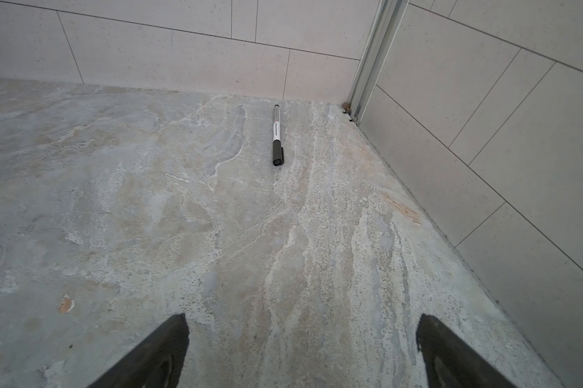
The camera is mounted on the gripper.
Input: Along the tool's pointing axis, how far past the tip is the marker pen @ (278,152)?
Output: Something like 219 mm.
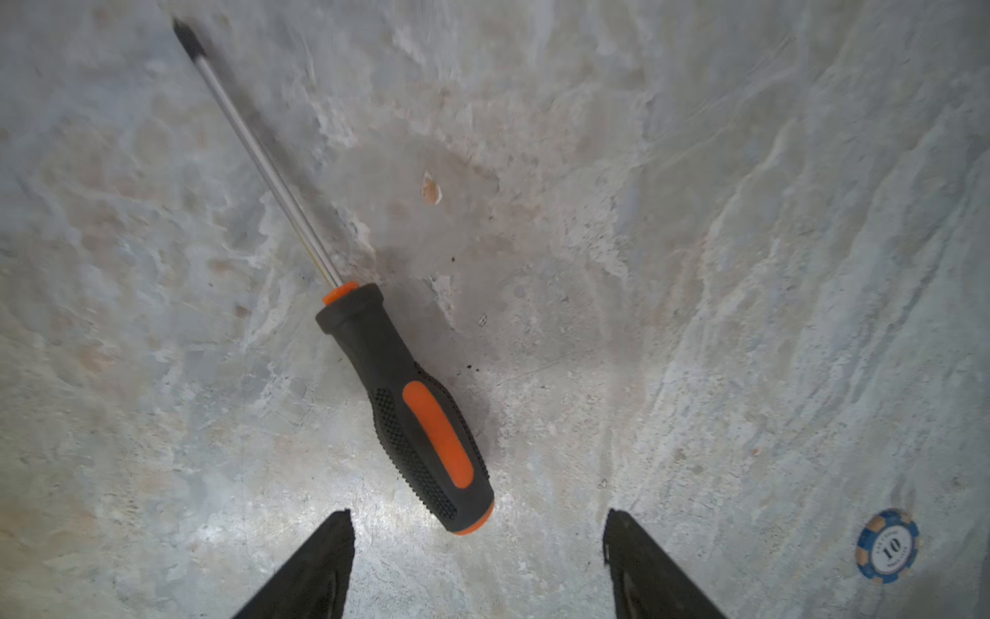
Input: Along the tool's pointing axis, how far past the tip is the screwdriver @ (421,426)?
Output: Something like 32 mm.
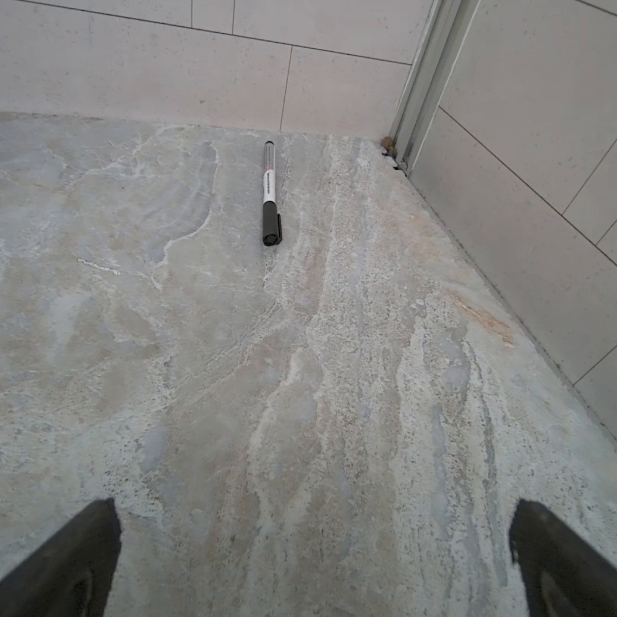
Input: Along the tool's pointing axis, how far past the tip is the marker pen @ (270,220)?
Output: Something like 222 mm.
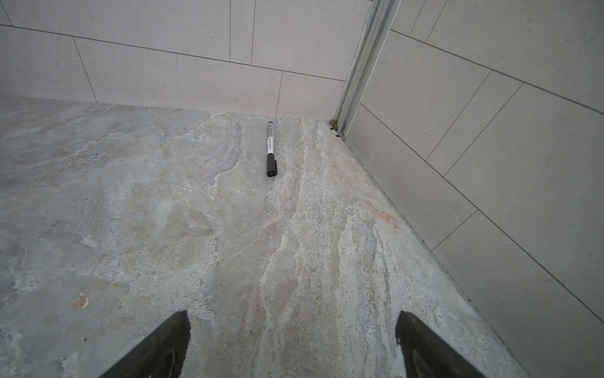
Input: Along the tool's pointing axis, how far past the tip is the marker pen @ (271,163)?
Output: Something like 223 mm.
